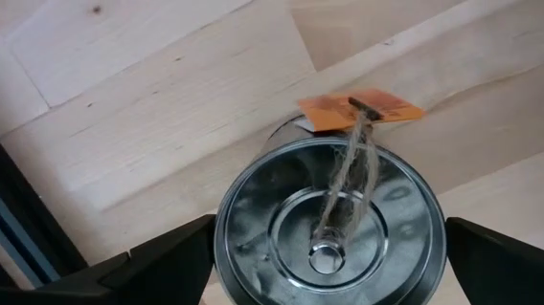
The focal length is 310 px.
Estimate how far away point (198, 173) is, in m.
0.19
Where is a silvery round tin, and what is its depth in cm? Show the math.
Location: (325, 293)
Edges: (222, 199), (437, 284)
Size in the image = sqrt((437 - 222)^2 + (284 - 199)^2) = 231 px
Real size: about 7.6 cm
Depth = focal length * real size / size in the image = 310 * 7.6 / 231 = 10.2 cm
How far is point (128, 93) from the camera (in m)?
0.18
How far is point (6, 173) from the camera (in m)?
0.18
